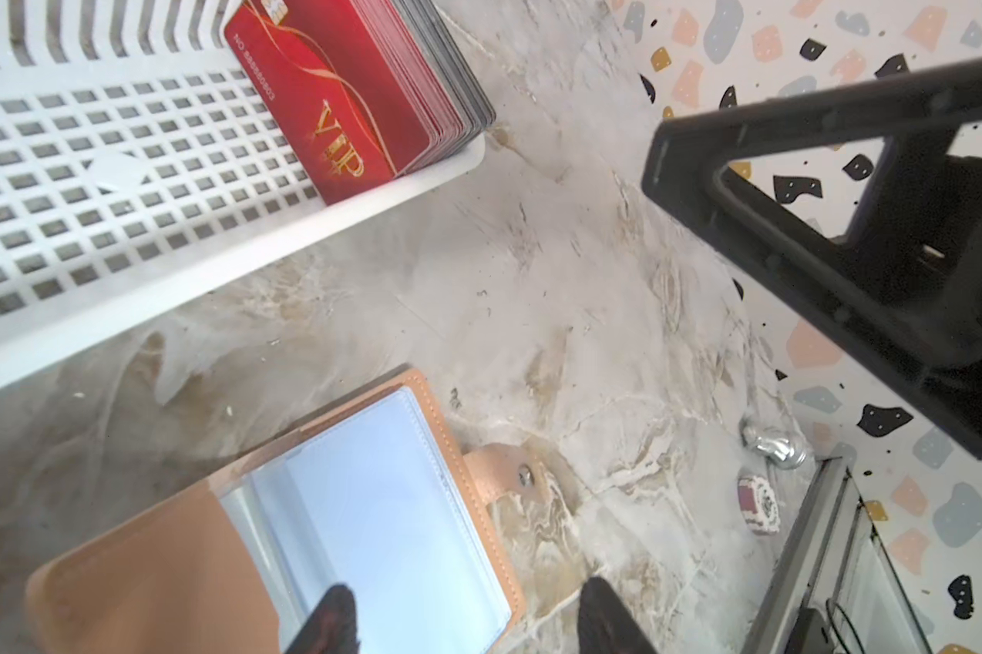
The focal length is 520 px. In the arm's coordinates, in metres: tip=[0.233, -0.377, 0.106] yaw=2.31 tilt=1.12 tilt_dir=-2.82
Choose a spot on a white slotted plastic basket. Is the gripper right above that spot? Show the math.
White slotted plastic basket: at (16, 162)
Spot straight below the gripper: (288, 612)
Offset right in the picture ≈ -0.096 m
Offset up in the picture ≈ 0.108 m
Picture right, in the arm's axes = (cos(yaw), sin(yaw)) = (cos(2.31), sin(2.31)) = (-0.674, 0.739)
Picture up, in the arm's axes = (-sin(yaw), cos(yaw)) = (-0.739, -0.674)
Move = offset right × picture right + offset up × picture up = -0.096 × (-0.674, 0.739) + 0.108 × (-0.739, -0.674) = (-0.015, -0.144) m
Goal = tip + move = (0.233, -0.377) + (-0.015, -0.144) = (0.218, -0.521) m
Distance to move = √((-0.015)² + (-0.144)²) = 0.145 m
Lined up (within 0.02 m)? 0.145 ≥ 0.02, so no
